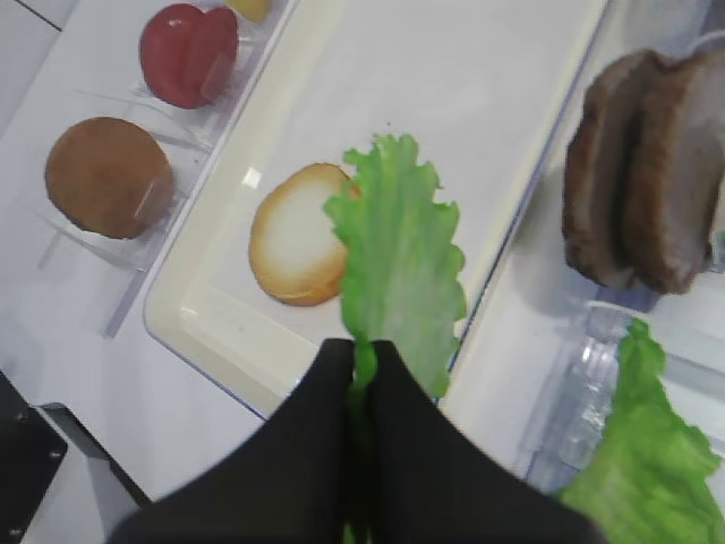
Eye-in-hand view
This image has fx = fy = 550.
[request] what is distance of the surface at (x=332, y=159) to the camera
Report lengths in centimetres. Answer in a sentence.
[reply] The surface at (x=332, y=159) is at a depth of 39.1 cm.
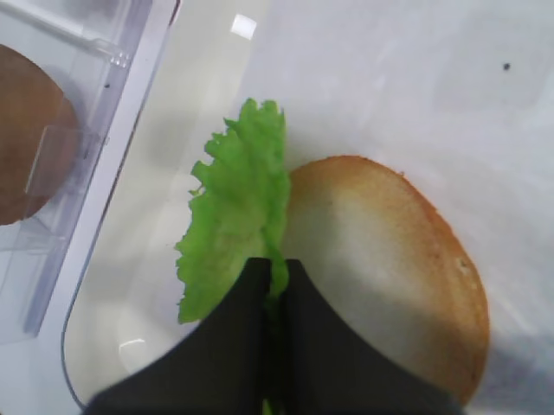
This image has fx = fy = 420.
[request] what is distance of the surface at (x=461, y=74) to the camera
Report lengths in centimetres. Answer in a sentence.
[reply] The surface at (x=461, y=74) is at a depth of 13.9 cm.
